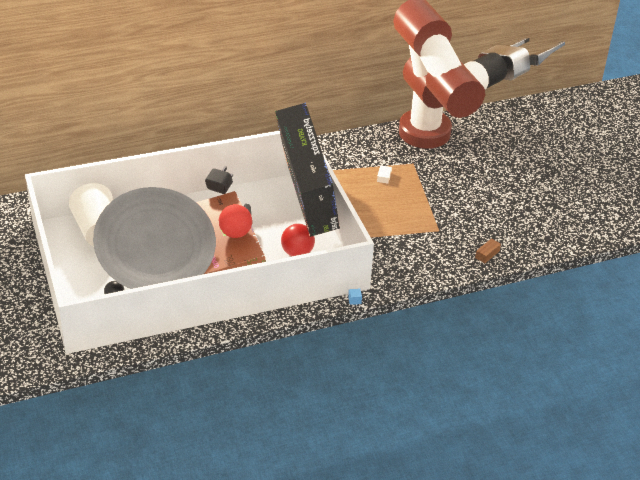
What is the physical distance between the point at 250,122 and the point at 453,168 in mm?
576

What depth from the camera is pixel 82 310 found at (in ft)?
7.033

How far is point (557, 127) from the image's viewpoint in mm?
2800

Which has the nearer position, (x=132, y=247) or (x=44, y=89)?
(x=132, y=247)

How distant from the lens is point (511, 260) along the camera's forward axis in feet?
8.001

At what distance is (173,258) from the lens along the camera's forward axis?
229.7cm

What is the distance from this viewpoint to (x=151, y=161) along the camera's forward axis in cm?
247.5

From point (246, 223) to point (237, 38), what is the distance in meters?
0.666

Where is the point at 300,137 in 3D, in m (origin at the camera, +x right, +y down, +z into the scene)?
(-0.038, -0.198, 2.307)

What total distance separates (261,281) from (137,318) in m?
0.240

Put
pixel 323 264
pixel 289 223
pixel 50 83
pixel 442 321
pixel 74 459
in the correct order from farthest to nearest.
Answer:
pixel 442 321
pixel 74 459
pixel 50 83
pixel 289 223
pixel 323 264

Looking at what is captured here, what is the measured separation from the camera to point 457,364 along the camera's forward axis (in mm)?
3163

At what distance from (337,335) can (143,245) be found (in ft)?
3.404

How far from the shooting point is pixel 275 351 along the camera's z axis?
317.6 centimetres

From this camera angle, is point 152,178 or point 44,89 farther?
point 44,89

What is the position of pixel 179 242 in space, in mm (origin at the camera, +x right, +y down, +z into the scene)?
(-273, 5, 2316)

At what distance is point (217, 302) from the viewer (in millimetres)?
2243
